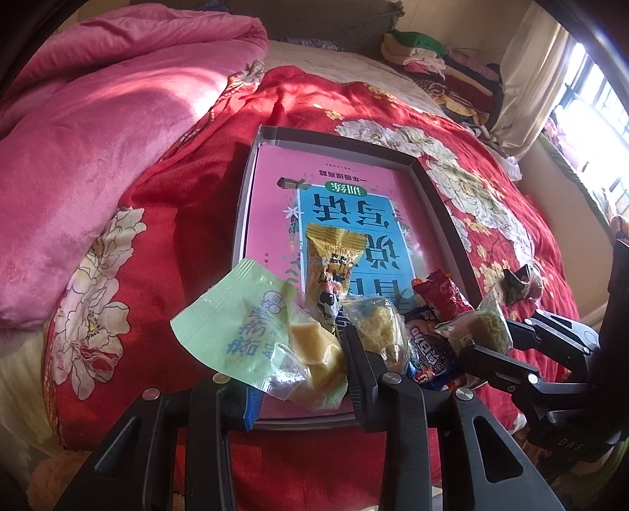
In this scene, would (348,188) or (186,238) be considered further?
(348,188)

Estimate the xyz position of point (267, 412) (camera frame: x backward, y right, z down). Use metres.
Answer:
(-0.136, -0.028, 0.092)

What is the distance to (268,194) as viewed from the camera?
235mm

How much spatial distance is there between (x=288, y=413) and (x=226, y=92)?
1.567 ft

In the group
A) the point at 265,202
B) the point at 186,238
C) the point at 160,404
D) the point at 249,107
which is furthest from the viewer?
the point at 249,107

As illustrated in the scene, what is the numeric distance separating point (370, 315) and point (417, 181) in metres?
0.243

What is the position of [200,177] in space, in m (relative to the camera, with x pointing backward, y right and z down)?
(-0.220, -0.113, -0.096)

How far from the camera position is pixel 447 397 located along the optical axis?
0.222ft

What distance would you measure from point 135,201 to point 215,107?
218 mm

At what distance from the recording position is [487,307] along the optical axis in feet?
0.373

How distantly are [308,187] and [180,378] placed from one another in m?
0.219

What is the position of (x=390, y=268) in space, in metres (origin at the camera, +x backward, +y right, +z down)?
(-0.222, 0.076, -0.001)

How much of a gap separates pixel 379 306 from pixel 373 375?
0.067 metres

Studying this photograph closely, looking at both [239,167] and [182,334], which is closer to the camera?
[182,334]

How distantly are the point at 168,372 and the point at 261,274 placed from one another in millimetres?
106

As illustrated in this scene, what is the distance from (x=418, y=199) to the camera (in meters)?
0.289

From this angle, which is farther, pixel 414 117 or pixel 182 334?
pixel 414 117

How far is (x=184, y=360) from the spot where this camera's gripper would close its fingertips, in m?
0.095

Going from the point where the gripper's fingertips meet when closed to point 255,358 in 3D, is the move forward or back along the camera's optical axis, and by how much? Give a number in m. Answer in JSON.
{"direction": "back", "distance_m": 0.045}

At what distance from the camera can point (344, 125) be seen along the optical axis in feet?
1.197

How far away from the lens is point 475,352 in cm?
10.4

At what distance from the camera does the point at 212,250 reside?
0.200 metres

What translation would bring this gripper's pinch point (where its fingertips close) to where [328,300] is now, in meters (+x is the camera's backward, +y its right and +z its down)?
(-0.003, 0.011, -0.017)

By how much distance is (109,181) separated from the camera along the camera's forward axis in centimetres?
16.0

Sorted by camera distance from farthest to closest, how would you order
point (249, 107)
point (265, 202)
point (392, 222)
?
point (249, 107) > point (392, 222) > point (265, 202)

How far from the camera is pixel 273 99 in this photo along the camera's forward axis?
0.361m

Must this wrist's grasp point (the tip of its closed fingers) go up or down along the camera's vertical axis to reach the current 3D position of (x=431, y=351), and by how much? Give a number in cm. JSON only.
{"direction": "down", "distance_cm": 2.7}
